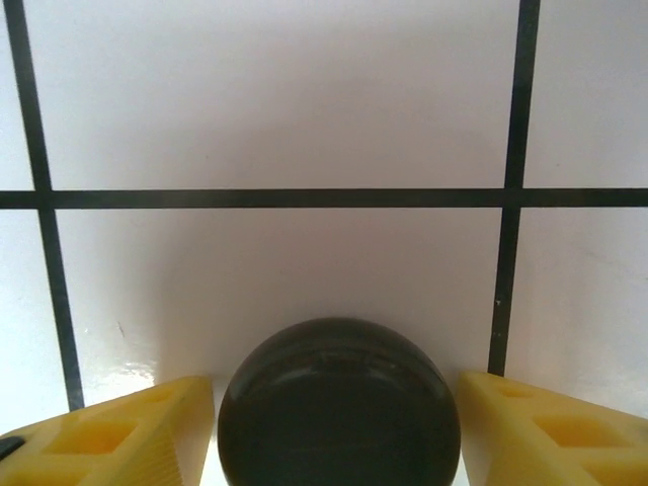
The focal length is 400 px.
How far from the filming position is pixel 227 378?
0.307 ft

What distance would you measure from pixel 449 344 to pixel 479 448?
0.021 m

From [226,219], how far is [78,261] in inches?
1.37

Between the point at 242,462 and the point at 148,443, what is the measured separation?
2.3cm

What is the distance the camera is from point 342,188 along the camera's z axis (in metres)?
0.084

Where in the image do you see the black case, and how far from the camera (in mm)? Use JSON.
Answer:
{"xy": [339, 425], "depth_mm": 77}

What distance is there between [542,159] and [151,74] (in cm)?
8.1

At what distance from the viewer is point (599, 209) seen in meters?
0.084

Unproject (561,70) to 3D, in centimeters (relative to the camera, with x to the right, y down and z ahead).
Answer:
(4.7, -3.5, 7.8)

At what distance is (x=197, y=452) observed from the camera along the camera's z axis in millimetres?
85

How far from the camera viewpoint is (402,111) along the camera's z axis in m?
0.080

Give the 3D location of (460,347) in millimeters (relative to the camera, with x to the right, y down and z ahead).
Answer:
(31, 23, 91)

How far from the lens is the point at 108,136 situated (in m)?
0.082

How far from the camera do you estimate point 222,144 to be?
82 mm

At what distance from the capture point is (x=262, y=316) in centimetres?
9.0
